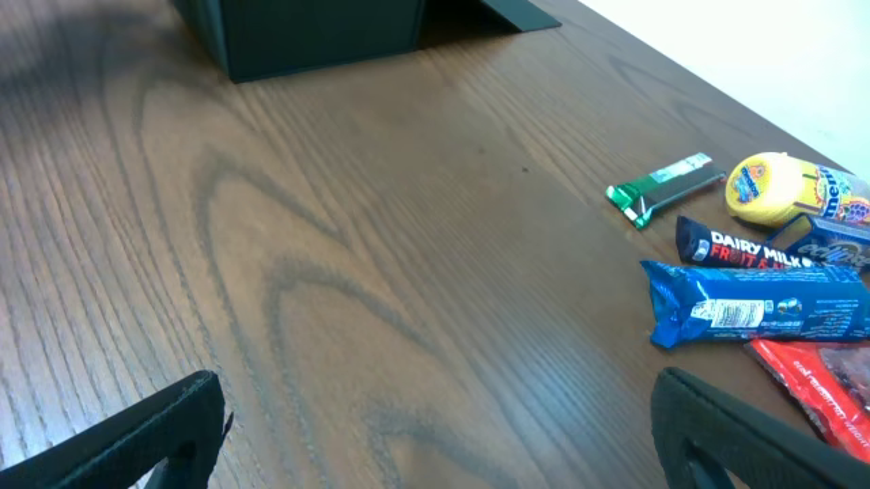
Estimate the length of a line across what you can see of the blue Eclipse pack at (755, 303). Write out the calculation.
Actual size ≈ 4.1 cm
Endpoints: (755, 269), (755, 337)
Apparent size = 337 - 269 = 68 px
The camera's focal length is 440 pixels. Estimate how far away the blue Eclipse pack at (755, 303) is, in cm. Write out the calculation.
Depth = focal length × actual size / apparent size = 440 × 4.1 / 68 = 26.5 cm
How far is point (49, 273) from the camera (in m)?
0.22
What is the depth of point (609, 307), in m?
0.28
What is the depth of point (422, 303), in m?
0.25
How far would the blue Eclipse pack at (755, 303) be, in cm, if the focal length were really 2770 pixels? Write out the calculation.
Depth = focal length × actual size / apparent size = 2770 × 4.1 / 68 = 167.0 cm
